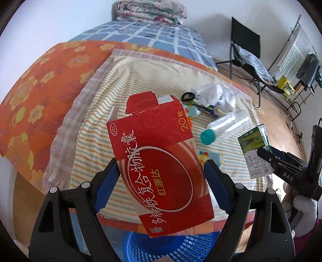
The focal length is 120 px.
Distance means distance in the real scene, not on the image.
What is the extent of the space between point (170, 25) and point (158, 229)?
1.442 meters

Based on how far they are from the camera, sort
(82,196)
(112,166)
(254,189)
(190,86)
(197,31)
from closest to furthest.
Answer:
(82,196), (112,166), (254,189), (190,86), (197,31)

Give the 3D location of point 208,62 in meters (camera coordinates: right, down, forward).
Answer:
(0.274, -0.376, 0.612)

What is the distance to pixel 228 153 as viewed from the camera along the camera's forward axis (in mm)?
278

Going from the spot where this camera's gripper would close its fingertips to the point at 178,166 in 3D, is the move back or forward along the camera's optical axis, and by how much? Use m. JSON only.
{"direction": "back", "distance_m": 0.027}

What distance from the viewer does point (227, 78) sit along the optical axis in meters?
0.553

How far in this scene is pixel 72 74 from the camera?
0.995ft

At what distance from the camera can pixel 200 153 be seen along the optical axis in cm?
24.4

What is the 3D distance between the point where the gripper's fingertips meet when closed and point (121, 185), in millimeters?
111

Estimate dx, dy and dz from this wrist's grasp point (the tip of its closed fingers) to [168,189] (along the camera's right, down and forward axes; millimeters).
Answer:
(6, 19, -31)

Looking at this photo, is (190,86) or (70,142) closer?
(70,142)

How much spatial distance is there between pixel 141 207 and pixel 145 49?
56.0 centimetres

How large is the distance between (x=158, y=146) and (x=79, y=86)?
31.8cm

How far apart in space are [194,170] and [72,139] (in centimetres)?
22.7

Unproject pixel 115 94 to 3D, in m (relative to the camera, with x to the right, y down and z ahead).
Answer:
(-0.112, -0.080, 0.275)

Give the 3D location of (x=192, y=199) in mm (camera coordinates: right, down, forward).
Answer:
(28, 67, 99)

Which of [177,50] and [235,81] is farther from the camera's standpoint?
[235,81]

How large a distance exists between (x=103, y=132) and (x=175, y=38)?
88.9cm

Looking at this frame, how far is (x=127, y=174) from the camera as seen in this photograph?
10.0 cm

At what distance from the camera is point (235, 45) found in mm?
959

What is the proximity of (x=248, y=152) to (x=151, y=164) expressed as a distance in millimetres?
230

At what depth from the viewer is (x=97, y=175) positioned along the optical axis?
0.259 feet

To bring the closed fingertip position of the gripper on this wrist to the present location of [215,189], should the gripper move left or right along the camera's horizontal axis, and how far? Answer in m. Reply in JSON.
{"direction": "right", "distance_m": 0.042}

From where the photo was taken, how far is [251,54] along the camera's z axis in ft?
3.135

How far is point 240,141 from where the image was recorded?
0.234 m

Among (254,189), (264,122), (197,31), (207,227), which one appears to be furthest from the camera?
(197,31)

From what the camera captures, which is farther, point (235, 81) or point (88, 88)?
point (235, 81)
